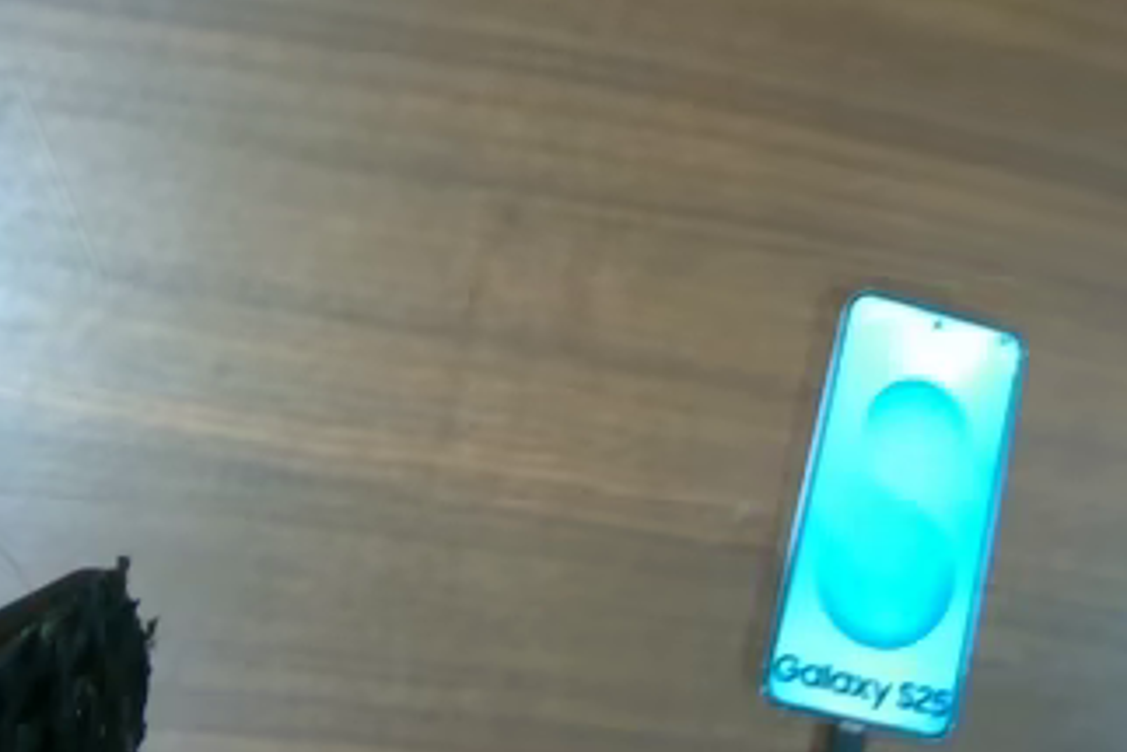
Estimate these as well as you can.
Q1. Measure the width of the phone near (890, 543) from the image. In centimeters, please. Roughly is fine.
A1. about 7 cm

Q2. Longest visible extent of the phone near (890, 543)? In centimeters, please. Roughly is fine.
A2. about 15 cm

